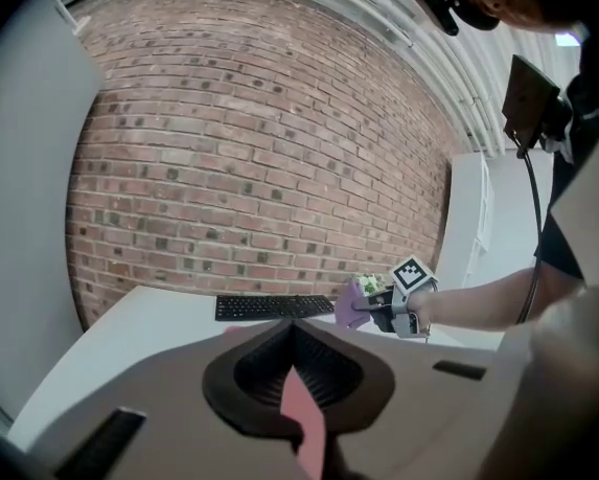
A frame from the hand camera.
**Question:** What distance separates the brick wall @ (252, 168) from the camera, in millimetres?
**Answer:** Roughly 494 millimetres.

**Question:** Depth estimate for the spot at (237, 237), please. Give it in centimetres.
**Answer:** Roughly 51.8 centimetres.

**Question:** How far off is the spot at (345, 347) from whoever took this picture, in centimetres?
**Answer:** Roughly 6.7 centimetres.

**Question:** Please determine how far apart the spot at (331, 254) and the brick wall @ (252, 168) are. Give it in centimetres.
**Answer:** Roughly 46.8 centimetres.

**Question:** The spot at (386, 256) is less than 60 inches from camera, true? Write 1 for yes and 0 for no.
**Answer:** 1

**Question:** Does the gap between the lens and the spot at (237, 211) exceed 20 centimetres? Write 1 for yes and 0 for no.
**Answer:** 1

